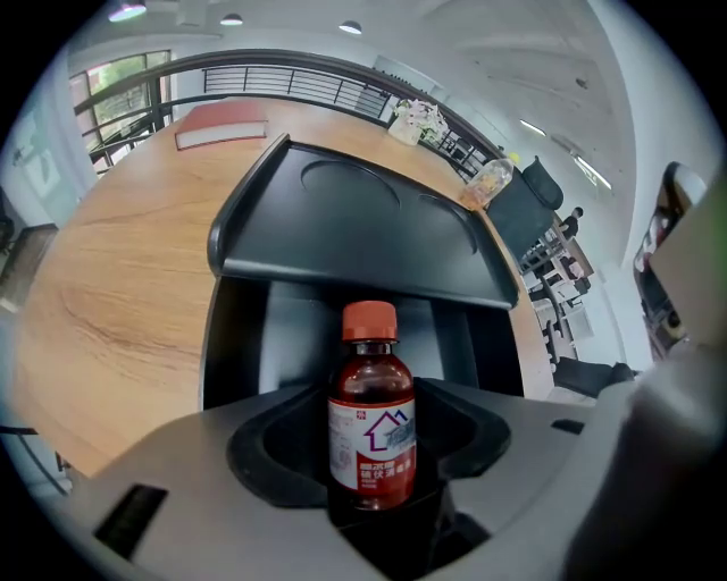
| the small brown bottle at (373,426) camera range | 2.5 inches. |
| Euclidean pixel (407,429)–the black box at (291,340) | 3.7 inches. |
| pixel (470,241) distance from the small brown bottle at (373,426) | 7.4 inches. |
